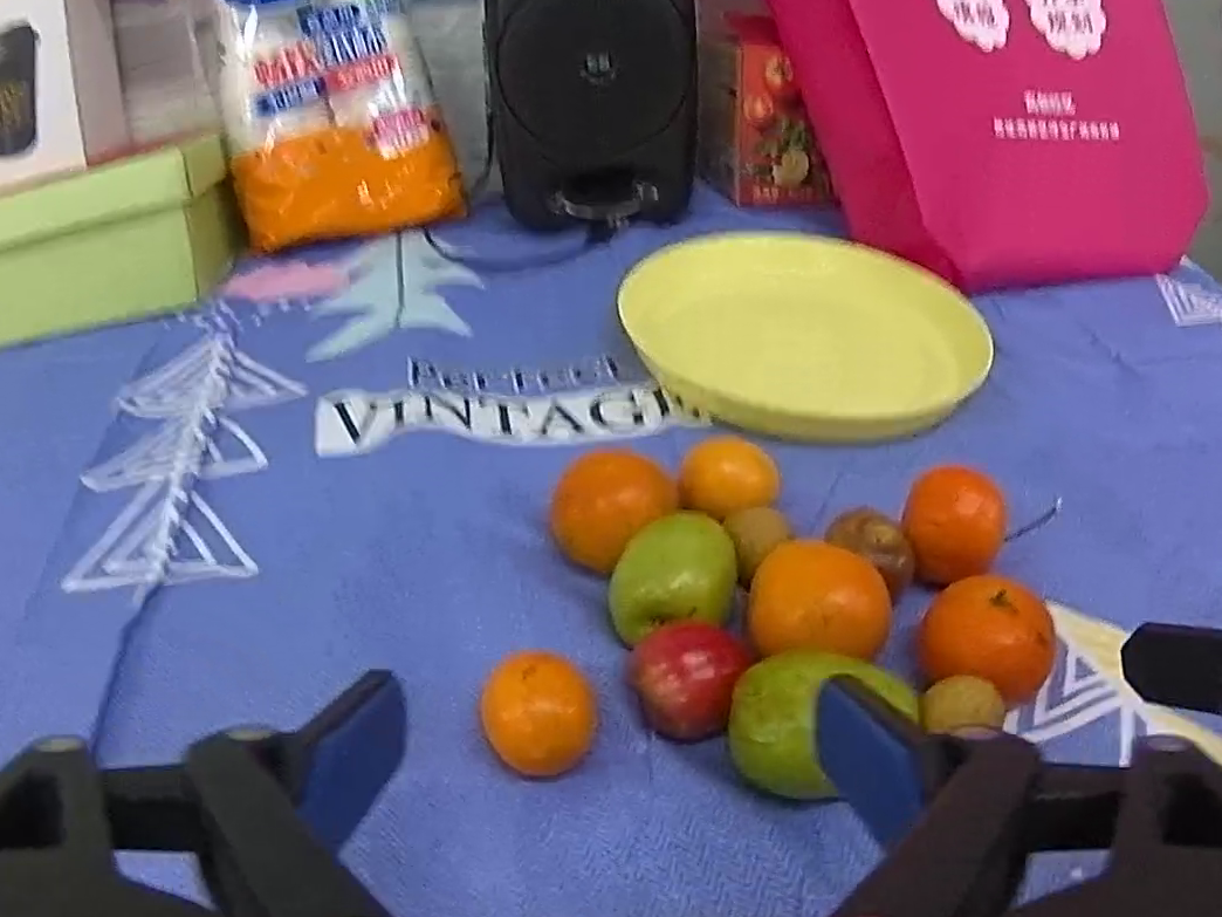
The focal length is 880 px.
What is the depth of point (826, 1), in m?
0.446
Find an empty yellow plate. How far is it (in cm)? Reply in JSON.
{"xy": [802, 334], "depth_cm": 43.4}
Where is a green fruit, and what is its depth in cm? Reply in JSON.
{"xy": [780, 730], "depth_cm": 20.4}
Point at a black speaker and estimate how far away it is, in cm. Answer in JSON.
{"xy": [594, 54], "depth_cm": 48.2}
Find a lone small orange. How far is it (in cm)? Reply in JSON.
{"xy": [535, 712], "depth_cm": 21.8}
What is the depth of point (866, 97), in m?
0.443
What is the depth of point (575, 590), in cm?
28.6
